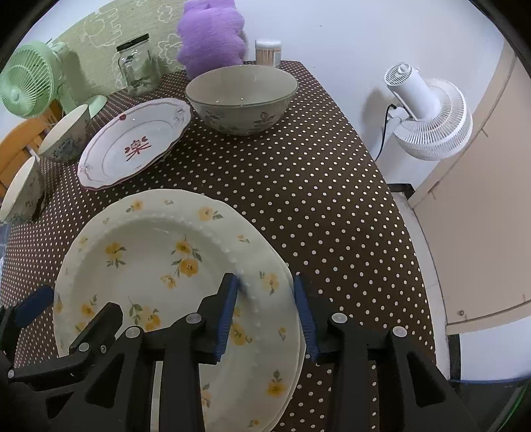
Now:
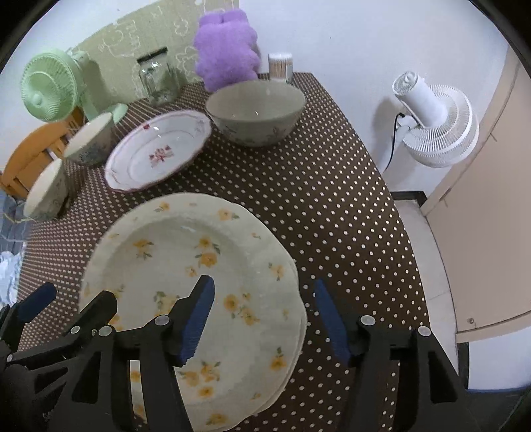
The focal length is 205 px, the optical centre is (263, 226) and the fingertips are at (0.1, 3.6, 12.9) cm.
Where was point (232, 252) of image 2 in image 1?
[215, 258]
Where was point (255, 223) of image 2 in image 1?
[241, 223]
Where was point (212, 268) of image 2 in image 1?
[193, 278]
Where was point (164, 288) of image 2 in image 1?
[140, 301]
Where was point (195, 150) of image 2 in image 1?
[173, 140]
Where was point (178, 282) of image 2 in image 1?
[156, 294]
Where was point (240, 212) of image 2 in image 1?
[223, 210]
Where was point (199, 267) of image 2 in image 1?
[179, 276]
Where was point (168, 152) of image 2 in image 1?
[144, 144]
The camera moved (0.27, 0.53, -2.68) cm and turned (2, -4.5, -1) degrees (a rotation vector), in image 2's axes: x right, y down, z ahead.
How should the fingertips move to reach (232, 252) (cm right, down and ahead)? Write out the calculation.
Match in image 1: (215, 258)
Lens distortion: too large to triangulate
Depth by eye ~ 16.1 cm
Right of the camera = (x - centre x) * depth / focal length = (232 - 263) * 16.1 / 205 = -2.4 cm
Down from the camera = (y - centre y) * depth / focal length = (252 - 226) * 16.1 / 205 = 2.0 cm
From the fingertips = (right, down, depth) - fingertips = (-2.4, 2.0, 16.1) - (0.1, 3.6, 12.9) = (-2.5, -1.6, 3.2) cm
If I closed now, would that point be between the fingertips? no
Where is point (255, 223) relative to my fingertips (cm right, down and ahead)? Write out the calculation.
Match in image 1: (241, 223)
Lens distortion: small
Corrected for the turn = (241, 223) rotated by (-2, 4.5, 1) degrees = (257, 230)
Disparity in y = 230 - 223 = 7 px, too small to triangulate
Depth by eye ~ 16.2 cm
Right of the camera = (x - centre x) * depth / focal length = (255 - 263) * 16.2 / 205 = -0.6 cm
Down from the camera = (y - centre y) * depth / focal length = (223 - 226) * 16.2 / 205 = -0.2 cm
From the fingertips = (right, down, depth) - fingertips = (-0.6, -0.2, 16.2) - (0.1, 3.6, 12.9) = (-0.7, -3.8, 3.3) cm
If I closed now, would that point be between the fingertips? no
